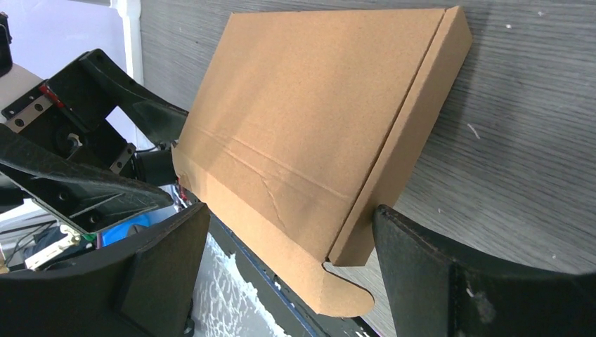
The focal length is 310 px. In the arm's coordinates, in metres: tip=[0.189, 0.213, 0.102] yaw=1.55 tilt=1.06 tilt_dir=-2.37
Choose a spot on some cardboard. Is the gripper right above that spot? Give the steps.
Cardboard: at (327, 82)
Where the gripper would land: (309, 203)
Offset right in the image ≈ -0.013 m, ignoring height (the point only appears right of the landing spot because of the viewpoint)
Offset up in the image ≈ 0.063 m
Image right, in the arm's axes = (cos(yaw), sin(yaw)) = (cos(1.55), sin(1.55)) = (0.021, 1.000)
Image up, in the arm's axes = (-sin(yaw), cos(yaw)) = (-1.000, 0.021)
Move = offset right × image right + offset up × image up = -0.013 × (0.021, 1.000) + 0.063 × (-1.000, 0.021) = (-0.063, -0.012) m
New position = tip + move = (0.189, 0.213) + (-0.063, -0.012) = (0.126, 0.201) m
Distance to move = √((-0.063)² + (-0.012)²) = 0.064 m
Lined up (within 0.02 m)? 0.064 ≥ 0.02, so no
